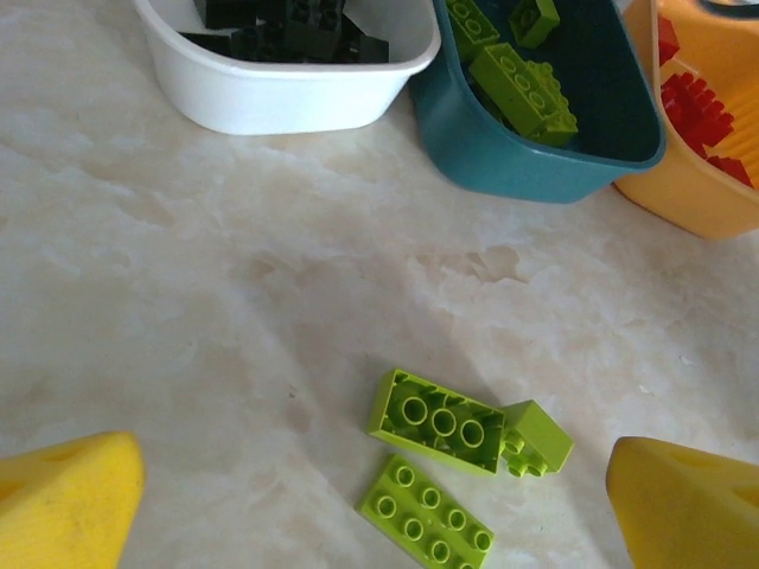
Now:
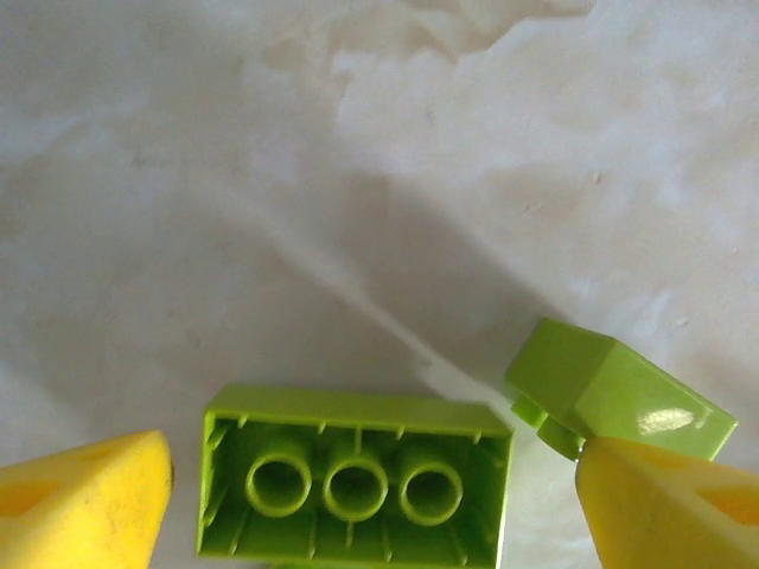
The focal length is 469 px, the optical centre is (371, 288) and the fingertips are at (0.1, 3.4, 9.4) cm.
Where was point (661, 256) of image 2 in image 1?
[552, 379]
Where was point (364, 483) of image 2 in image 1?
[446, 421]
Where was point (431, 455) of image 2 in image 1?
[472, 417]
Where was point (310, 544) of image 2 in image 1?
[423, 441]
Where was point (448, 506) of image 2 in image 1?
[478, 441]
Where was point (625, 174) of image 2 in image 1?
[539, 343]
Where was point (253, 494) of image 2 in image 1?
[403, 412]
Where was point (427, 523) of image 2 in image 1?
[469, 446]
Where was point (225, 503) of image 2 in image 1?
[391, 414]
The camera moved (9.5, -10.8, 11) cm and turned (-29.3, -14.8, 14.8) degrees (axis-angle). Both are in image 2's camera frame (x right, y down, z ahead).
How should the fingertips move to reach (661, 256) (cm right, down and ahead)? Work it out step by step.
In image 1: (552, 379)
Lens distortion: small
Corrected for the turn = (552, 379) rotated by (29.3, 14.8, -14.8) degrees = (717, 47)
Shift in y = 47 - 256 = -209 px
Pixels from centre = 47 - 288 = -241 px
Depth = (focal length * move down - pixels from centre * move ahead) / shift = (469 * (-10.8) - (-241) * 11) / (-209) = (-5065.2 - (-2651)) / (-209) = -2414.2 / (-209) = 11.6 cm
Right of the camera = (x - centre x) * depth / focal length = (661 - 371) * 11.6 / 469 = 7.2 cm
Down from the camera = (y - centre y) * depth / focal length = (256 - 288) * 11.6 / 469 = -0.8 cm
From the fingertips = (right, down, depth) - fingertips = (7.2, -0.8, 11.6) - (0.1, 3.4, 9.4) = (7.1, -4.2, 2.2) cm
Would the fingertips close on that exact spot? no
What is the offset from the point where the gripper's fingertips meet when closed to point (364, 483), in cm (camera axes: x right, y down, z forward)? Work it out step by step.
In image 1: (446, 421)
Lens distortion: small
Corrected for the turn = (446, 421) rotated by (29.3, 14.8, -14.8) degrees = (582, 135)
Shift in y = 135 - 483 = -348 px
Pixels from centre = 135 - 288 = -153 px
Depth = (focal length * move down - pixels from centre * move ahead) / shift = (469 * (-10.8) - (-153) * 11) / (-348) = (-5065.2 - (-1683)) / (-348) = -3382.2 / (-348) = 9.7 cm
Right of the camera = (x - centre x) * depth / focal length = (364 - 371) * 9.7 / 469 = -0.1 cm
Down from the camera = (y - centre y) * depth / focal length = (483 - 288) * 9.7 / 469 = 4.0 cm
From the fingertips = (right, down, depth) - fingertips = (-0.1, 4.0, 9.7) - (0.1, 3.4, 9.4) = (-0.2, 0.6, 0.3) cm
Would the fingertips close on that exact spot? yes
